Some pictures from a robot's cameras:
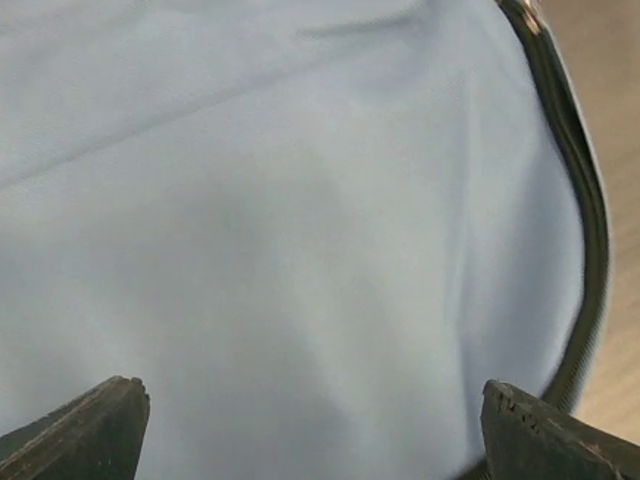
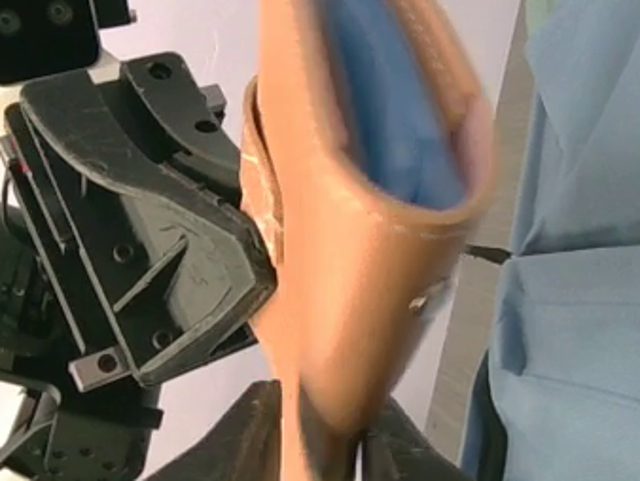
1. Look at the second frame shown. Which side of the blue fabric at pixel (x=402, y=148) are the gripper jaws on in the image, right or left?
Left.
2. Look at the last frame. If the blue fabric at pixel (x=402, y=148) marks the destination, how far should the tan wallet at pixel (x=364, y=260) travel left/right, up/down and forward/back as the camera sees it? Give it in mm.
Right 5 millimetres, up 14 millimetres, forward 3 millimetres.
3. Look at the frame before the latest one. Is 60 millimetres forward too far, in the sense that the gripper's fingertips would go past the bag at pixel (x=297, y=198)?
No.
